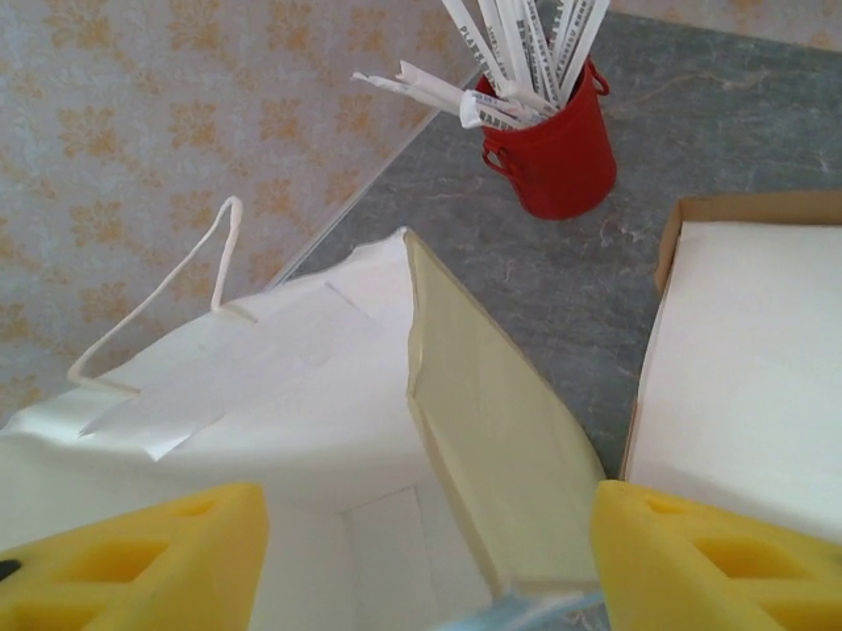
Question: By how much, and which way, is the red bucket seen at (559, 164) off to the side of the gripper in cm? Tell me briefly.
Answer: 10.4 centimeters right, more or less.

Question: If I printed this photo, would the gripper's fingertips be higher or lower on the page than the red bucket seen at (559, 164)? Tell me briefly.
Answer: In the photo, the gripper's fingertips appear lower than the red bucket seen at (559, 164).

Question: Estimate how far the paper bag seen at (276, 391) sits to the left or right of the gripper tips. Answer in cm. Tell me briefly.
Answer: 6.8 centimeters left, roughly.

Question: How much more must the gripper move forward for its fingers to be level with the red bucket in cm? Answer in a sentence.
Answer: It's 34.4 centimeters.

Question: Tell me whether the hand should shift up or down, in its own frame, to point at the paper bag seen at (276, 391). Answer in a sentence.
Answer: You'd move down.

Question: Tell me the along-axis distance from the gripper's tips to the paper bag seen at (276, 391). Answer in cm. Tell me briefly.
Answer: Something like 12.5 centimeters.

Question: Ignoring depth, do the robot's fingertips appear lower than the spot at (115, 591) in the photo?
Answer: No.

